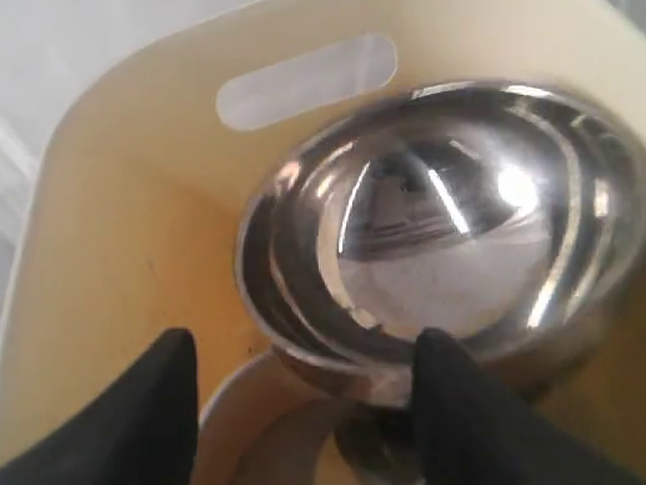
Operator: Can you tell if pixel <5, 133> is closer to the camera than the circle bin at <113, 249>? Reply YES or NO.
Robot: NO
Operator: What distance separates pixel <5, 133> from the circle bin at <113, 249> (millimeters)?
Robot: Approx. 147 mm
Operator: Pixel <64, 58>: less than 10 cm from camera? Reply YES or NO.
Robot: NO
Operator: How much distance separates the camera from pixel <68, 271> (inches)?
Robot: Approx. 7.6 in
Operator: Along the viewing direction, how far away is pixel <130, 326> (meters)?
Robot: Approx. 0.215 m
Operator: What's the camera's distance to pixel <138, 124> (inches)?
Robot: Approx. 9.3 in
